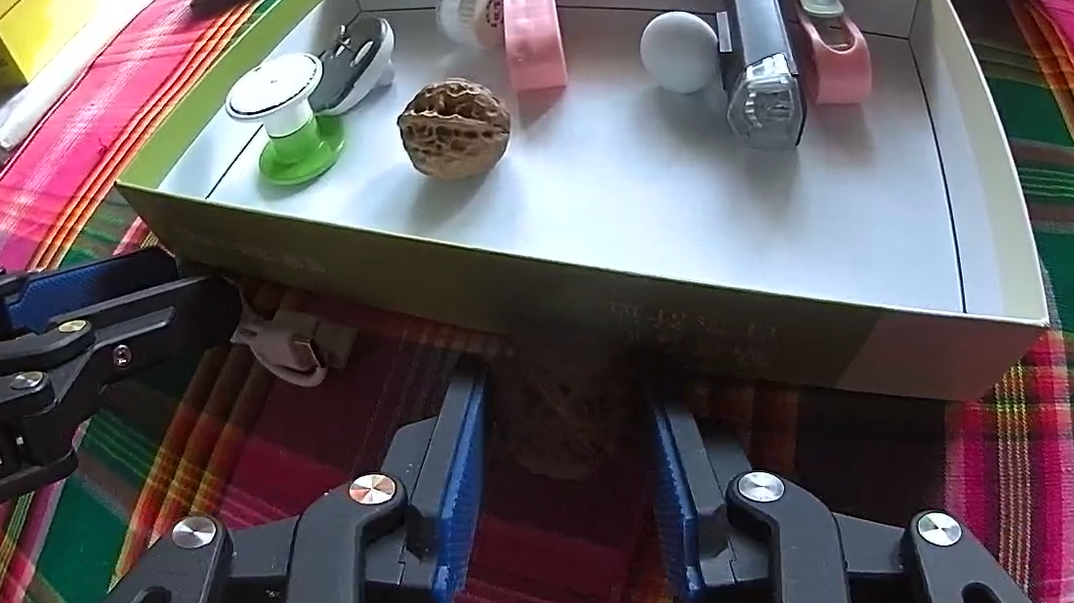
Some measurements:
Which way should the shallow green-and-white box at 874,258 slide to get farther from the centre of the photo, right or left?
right
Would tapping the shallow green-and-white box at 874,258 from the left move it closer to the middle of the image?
no
